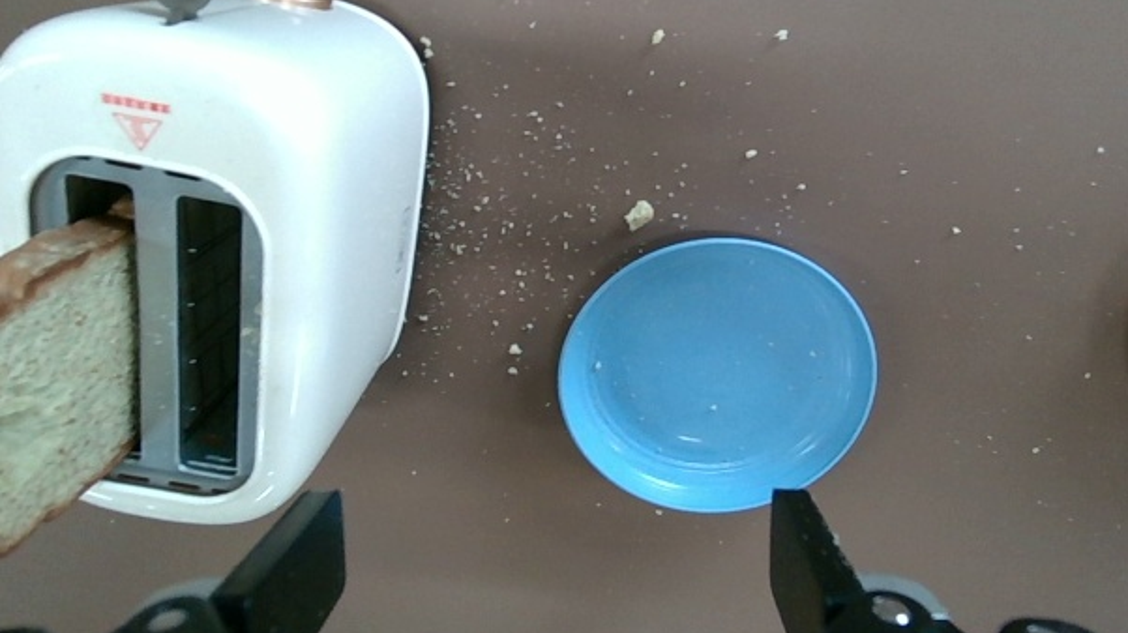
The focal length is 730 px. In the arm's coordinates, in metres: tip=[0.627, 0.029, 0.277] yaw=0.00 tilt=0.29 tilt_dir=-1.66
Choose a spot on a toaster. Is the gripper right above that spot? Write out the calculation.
Toaster: pixel (259, 124)
Going straight down, the gripper lands at: (598, 157)
Error right in the picture ≈ -0.116 m
Error up in the picture ≈ 0.060 m
Picture right, in the arm's axes = (cos(yaw), sin(yaw)) = (cos(0.00), sin(0.00)) = (1.000, 0.000)
Picture up, in the arm's axes = (-sin(yaw), cos(yaw)) = (0.000, 1.000)
Move = error right * picture right + error up * picture up = -0.116 * (1.000, 0.000) + 0.060 * (0.000, 1.000) = (-0.116, 0.060) m
Goal = tip + move = (0.627, 0.029) + (-0.116, 0.060) = (0.511, 0.089) m
Distance to move = sqrt((-0.116)^2 + 0.060^2) = 0.131 m
Lined up (within 0.02 m)? 0.131 >= 0.02, so no
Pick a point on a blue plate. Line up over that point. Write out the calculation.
Blue plate: pixel (718, 371)
Going straight down, the gripper lands at: (598, 157)
Error right in the picture ≈ 0.075 m
Error up in the picture ≈ -0.143 m
Picture right, in the arm's axes = (cos(yaw), sin(yaw)) = (cos(0.00), sin(0.00)) = (1.000, 0.000)
Picture up, in the arm's axes = (-sin(yaw), cos(yaw)) = (0.000, 1.000)
Move = error right * picture right + error up * picture up = 0.075 * (1.000, 0.000) + (-0.143) * (0.000, 1.000) = (0.075, -0.143) m
Goal = tip + move = (0.627, 0.029) + (0.075, -0.143) = (0.702, -0.114) m
Distance to move = sqrt(0.075^2 + (-0.143)^2) = 0.161 m
Lined up before the move (within 0.02 m)? 0.161 >= 0.02, so no
